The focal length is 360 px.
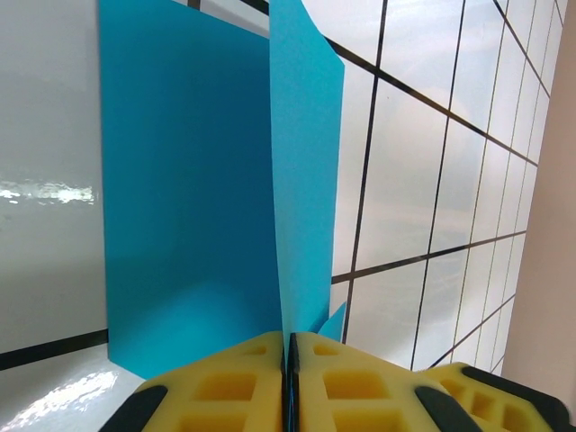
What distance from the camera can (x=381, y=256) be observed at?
0.200 metres

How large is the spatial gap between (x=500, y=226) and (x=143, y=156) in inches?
16.87

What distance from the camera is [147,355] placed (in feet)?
0.336

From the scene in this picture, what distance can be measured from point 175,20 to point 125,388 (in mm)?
102

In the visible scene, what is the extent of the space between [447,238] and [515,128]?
0.205 m

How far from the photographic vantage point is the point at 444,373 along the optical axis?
0.151 meters

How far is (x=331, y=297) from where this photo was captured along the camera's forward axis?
169 mm

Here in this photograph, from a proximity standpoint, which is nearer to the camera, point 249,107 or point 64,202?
point 64,202

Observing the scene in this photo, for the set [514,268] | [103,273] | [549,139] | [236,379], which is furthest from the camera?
[549,139]

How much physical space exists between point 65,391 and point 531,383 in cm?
73.9

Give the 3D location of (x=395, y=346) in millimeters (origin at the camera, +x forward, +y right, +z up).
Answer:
(236, 73, -85)

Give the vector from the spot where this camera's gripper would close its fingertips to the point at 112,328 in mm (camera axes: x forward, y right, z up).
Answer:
(0, -48, 5)

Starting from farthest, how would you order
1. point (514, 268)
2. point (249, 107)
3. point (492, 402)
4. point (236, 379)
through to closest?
point (514, 268)
point (492, 402)
point (249, 107)
point (236, 379)

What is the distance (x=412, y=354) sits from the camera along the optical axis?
0.261m

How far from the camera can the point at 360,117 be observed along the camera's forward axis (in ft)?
0.541

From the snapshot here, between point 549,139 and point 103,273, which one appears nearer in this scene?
point 103,273

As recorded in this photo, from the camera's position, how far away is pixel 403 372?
0.068 m

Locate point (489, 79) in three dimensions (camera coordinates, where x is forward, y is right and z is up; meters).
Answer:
(0.298, 0.171, 0.117)

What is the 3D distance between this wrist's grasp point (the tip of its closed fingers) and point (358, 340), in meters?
0.115

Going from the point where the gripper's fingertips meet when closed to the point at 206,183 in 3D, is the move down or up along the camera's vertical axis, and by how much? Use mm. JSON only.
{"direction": "up", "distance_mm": 45}

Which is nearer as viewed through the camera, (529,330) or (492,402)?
(492,402)

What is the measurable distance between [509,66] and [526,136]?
14.1 cm

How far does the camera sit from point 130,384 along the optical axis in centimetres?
10.1

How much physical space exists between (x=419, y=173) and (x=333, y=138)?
97 mm

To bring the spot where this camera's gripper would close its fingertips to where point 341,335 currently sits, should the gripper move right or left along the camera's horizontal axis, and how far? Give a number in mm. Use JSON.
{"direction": "right", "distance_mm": 27}

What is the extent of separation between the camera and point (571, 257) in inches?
22.23

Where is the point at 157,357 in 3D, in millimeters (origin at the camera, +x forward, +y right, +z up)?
(105, -38, -41)
